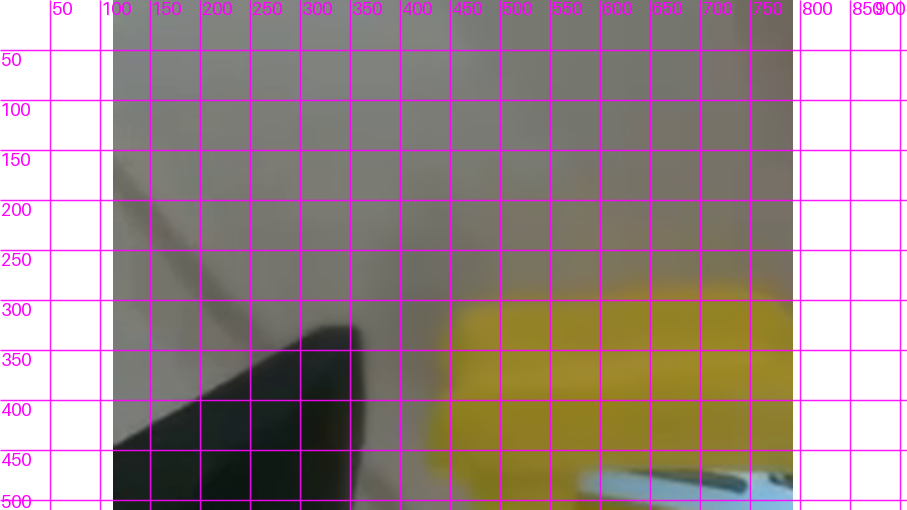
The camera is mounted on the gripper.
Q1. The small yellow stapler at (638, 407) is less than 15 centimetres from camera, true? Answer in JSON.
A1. {"answer": true}

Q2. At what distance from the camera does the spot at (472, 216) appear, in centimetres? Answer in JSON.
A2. {"answer_cm": 10.6}

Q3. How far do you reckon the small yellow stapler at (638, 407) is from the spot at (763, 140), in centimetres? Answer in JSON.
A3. {"answer_cm": 2.7}

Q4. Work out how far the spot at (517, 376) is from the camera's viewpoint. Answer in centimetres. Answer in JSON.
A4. {"answer_cm": 9.7}

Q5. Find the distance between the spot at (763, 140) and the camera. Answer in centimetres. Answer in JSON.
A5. {"answer_cm": 10.1}

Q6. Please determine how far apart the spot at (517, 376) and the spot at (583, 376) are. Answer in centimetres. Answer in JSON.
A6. {"answer_cm": 0.6}

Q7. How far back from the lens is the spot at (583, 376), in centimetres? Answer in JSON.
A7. {"answer_cm": 9.6}

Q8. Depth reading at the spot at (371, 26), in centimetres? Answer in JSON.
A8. {"answer_cm": 10.0}

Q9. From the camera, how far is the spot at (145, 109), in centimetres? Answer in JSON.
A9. {"answer_cm": 10.4}

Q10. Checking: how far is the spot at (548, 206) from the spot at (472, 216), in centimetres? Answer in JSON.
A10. {"answer_cm": 0.7}

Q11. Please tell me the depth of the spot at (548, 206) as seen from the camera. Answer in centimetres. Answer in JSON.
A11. {"answer_cm": 10.5}

